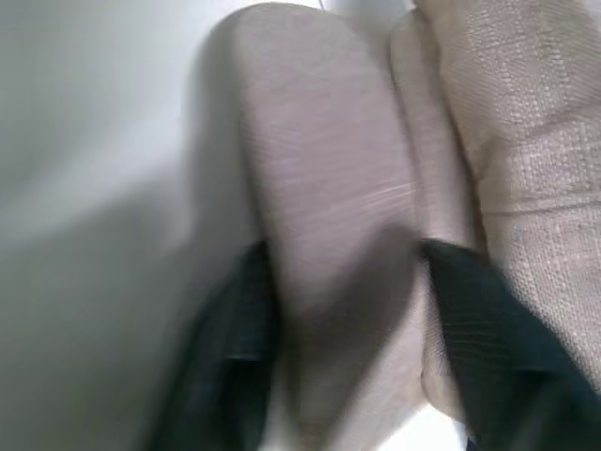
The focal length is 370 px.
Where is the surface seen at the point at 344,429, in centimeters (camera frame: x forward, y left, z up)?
(8.3, -1.1, -4.6)

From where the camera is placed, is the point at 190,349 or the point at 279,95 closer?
the point at 190,349

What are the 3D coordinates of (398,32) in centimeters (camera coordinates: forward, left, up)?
(12.5, -3.5, 6.5)

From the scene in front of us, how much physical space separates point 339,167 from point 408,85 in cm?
4.6

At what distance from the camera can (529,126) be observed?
9.7 centimetres

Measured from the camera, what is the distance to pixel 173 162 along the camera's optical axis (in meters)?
0.086

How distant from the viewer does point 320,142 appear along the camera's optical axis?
9.3 centimetres

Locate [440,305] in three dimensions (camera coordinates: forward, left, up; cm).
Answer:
(8.1, -3.2, -1.8)

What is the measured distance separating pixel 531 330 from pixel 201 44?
0.317 ft

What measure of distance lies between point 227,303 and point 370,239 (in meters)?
0.041

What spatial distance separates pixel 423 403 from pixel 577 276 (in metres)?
0.054

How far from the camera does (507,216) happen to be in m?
0.101

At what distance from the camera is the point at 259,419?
0.235 feet

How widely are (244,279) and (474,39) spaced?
0.093m

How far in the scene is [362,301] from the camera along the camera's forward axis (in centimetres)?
8.9

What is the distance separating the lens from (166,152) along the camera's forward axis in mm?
86

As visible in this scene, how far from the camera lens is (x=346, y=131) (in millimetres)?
98

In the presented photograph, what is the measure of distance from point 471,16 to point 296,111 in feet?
0.199

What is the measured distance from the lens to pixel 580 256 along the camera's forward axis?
0.094 meters

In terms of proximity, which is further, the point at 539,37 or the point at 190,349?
the point at 539,37

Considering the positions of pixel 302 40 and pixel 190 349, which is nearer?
pixel 190 349
